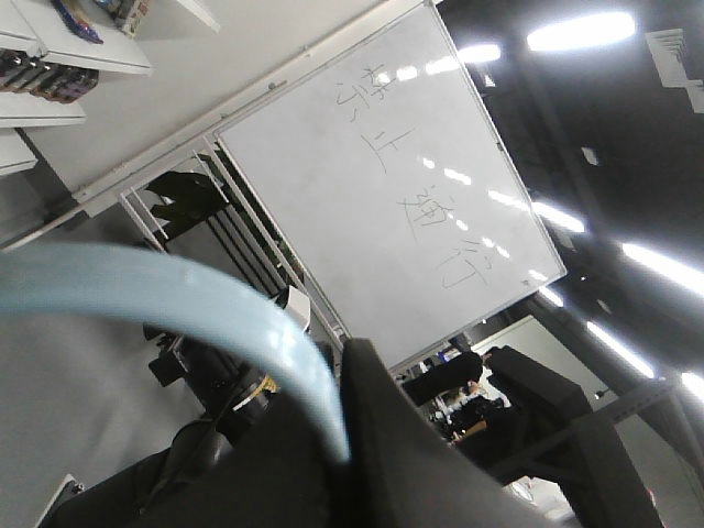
> Depth of the pale blue handle at pixel 176,299 from the viewer, in centimeters?
7cm from the camera.
> Which is closest to the camera between the point at 334,460 and the point at 234,54?
The nearer one is the point at 334,460.
> I'm trying to tell which is farther from the camera, the point at 97,440 or the point at 41,207.
That would be the point at 41,207.
> Report the point-to-point distance between the point at 251,293 and the point at 303,213. Use centimeters.
I get 196cm.
> Looking at this photo, is the point at 303,213 farther from the camera than the point at 251,293?
yes
> What is the depth value of the point at 260,410, in centimeters?
Estimated at 45cm.
